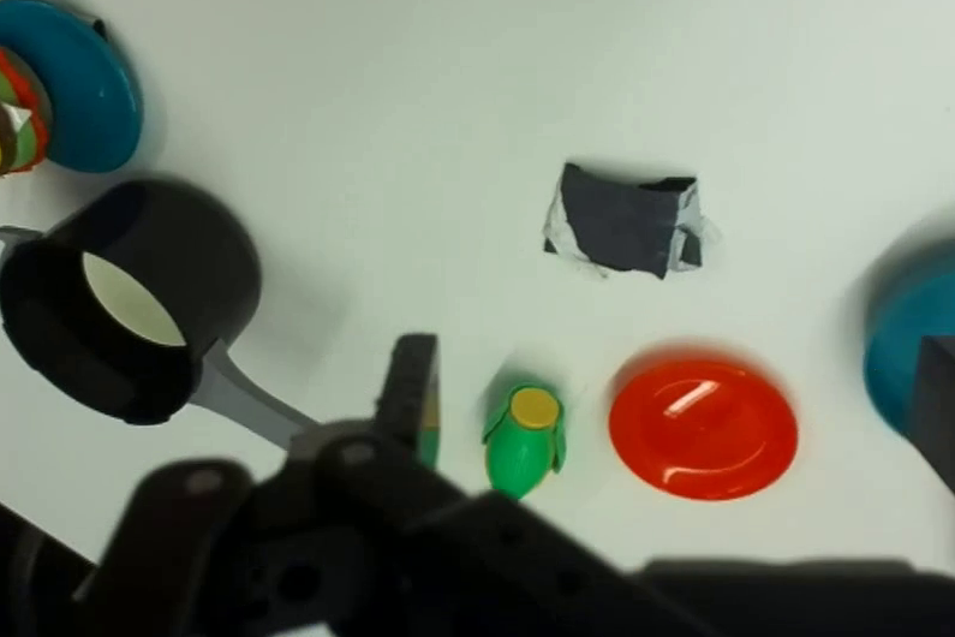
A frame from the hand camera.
Do you know how wide the lid near <704, 424> is?
9.5 cm.
